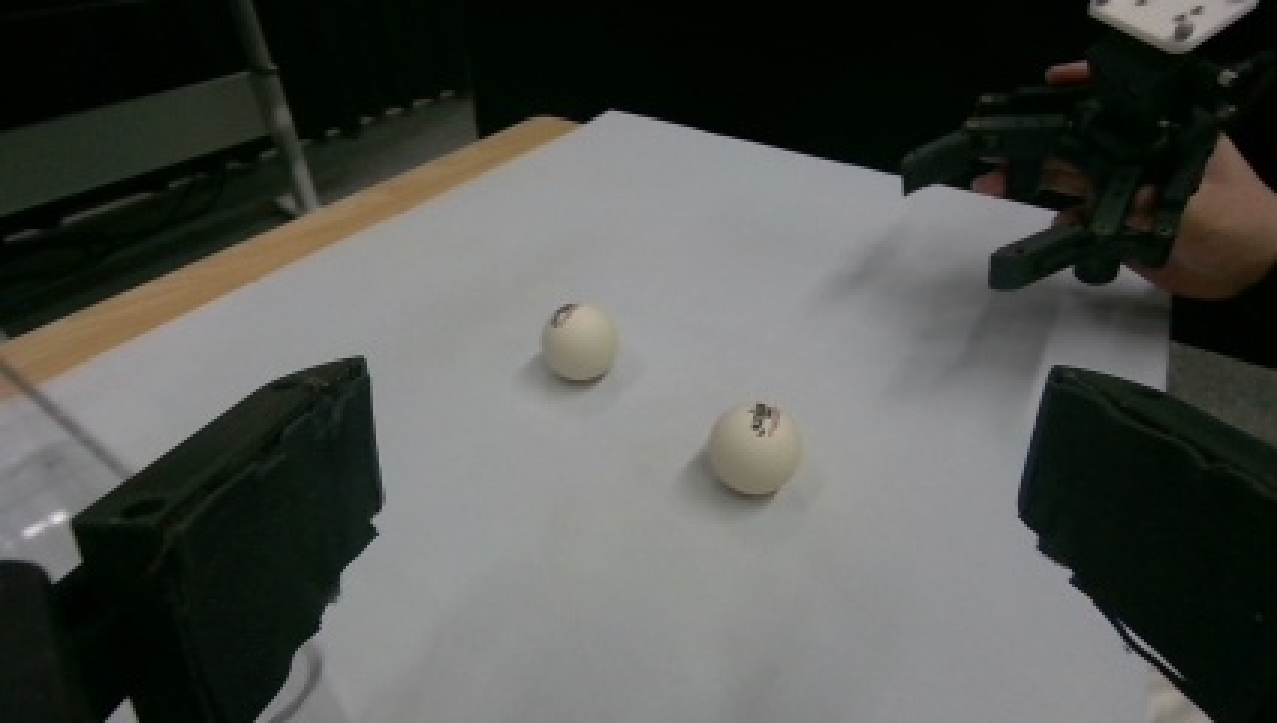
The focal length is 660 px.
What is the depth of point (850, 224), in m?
0.490
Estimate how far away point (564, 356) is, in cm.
32.8
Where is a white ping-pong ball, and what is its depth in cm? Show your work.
Position in the image: (757, 441)
Endpoints: (709, 447), (799, 447)
Size in the image = 799 - 709 = 90 px
Physical size ≈ 3.8 cm
Distance = focal length * physical size / size in the image = 660 * 3.8 / 90 = 27.9 cm
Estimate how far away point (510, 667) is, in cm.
23.1
